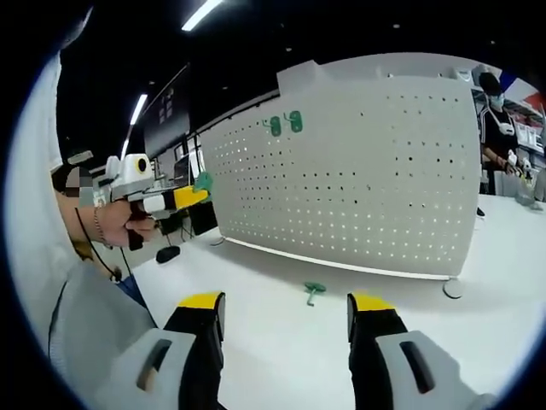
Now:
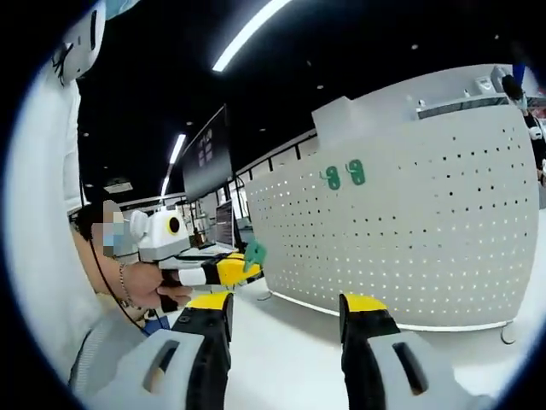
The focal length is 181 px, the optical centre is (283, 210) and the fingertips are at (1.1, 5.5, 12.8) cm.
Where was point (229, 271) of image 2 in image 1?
[183, 195]
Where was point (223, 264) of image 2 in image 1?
[178, 191]
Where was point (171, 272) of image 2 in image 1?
[137, 203]
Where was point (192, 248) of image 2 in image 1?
[155, 185]
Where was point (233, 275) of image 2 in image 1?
[186, 199]
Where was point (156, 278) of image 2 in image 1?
[125, 213]
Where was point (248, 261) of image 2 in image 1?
[197, 187]
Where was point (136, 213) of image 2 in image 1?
[110, 159]
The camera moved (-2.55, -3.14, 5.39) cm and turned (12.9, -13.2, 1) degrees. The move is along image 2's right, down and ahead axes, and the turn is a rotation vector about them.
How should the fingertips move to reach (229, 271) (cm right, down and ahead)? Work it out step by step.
Match in image 1: (183, 195)
Lens distortion: too large to triangulate
Estimated depth ≈ 18.8 cm
Right of the camera ≈ -6.0 cm
Down from the camera ≈ 6.8 cm
From the fingertips = (right, down, depth) - fingertips = (-6.0, 6.8, 18.8) - (1.1, 5.5, 12.8) = (-7.1, 1.3, 6.0) cm
Is that point where the fingertips would close? no
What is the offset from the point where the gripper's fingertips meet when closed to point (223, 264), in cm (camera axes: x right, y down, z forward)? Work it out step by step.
Match in image 1: (178, 191)
Lens distortion: too large to triangulate
Estimated depth ≈ 18.9 cm
Right of the camera ≈ -6.7 cm
Down from the camera ≈ 6.1 cm
From the fingertips = (right, down, depth) - fingertips = (-6.7, 6.1, 18.9) - (1.1, 5.5, 12.8) = (-7.8, 0.6, 6.1) cm
Is that point where the fingertips would close? no
